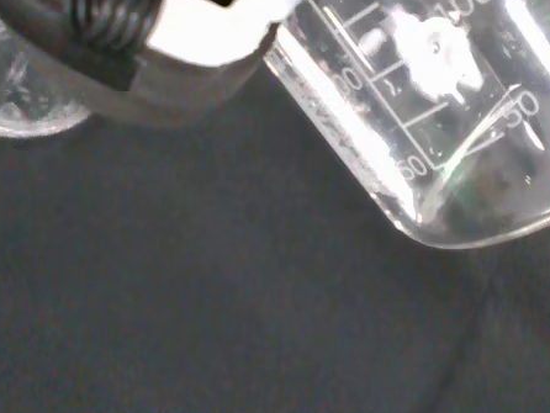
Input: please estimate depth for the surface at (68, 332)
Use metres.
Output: The camera is 0.236 m from the surface at (68, 332).
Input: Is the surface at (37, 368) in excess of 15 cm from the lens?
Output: yes
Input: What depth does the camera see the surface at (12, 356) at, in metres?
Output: About 0.227 m.
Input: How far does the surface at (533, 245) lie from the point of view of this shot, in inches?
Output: The depth is 13.6 in.
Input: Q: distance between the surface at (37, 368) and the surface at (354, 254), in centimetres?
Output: It comes to 12.5 cm.
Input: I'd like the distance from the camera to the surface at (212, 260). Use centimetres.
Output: Around 26.5 cm.
